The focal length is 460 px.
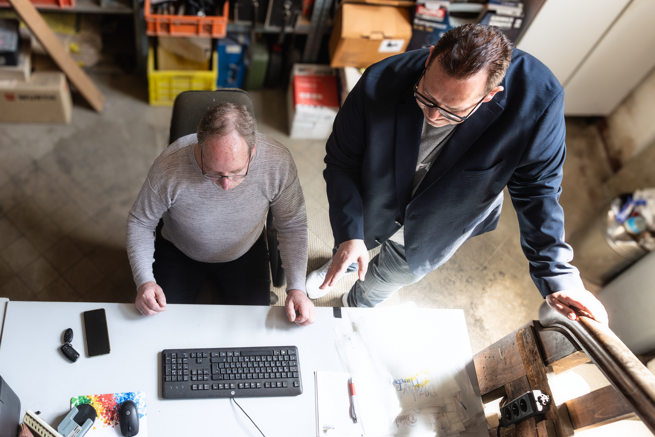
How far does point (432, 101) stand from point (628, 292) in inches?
76.6

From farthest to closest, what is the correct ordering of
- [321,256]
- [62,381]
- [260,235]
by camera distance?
1. [321,256]
2. [260,235]
3. [62,381]

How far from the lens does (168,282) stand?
1672 millimetres

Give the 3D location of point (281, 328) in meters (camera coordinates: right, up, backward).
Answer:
(-0.14, -0.35, -1.46)

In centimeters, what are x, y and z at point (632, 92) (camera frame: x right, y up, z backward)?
(209, 86, -316)

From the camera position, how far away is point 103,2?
2588mm

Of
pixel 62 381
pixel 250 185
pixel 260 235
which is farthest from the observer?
pixel 260 235

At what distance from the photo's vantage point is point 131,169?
2.65 metres

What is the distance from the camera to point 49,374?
1.26m

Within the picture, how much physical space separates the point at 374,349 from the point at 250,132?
784mm

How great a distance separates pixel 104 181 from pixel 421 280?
1852mm

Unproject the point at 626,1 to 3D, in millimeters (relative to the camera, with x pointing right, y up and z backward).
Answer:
(1670, 1208, -2576)

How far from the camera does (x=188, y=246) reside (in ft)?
5.49

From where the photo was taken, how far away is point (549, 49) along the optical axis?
2801mm

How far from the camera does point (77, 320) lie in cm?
135

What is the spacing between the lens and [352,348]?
1461 mm

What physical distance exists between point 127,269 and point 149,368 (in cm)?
113

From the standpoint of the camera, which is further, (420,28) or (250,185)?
(420,28)

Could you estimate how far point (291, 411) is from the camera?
1.33 meters

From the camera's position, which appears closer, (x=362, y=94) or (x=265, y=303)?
(x=362, y=94)

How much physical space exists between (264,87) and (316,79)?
18.5 inches

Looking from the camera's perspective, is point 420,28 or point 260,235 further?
point 420,28

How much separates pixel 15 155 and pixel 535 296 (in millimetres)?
3028
